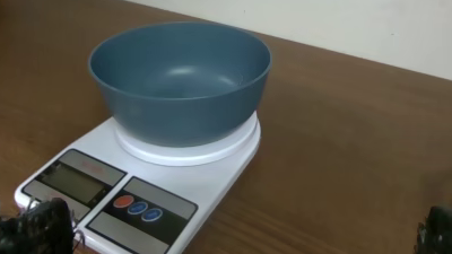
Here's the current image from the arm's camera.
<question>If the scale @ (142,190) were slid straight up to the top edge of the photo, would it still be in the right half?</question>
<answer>no</answer>
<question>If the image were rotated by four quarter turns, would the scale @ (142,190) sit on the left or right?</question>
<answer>left</answer>
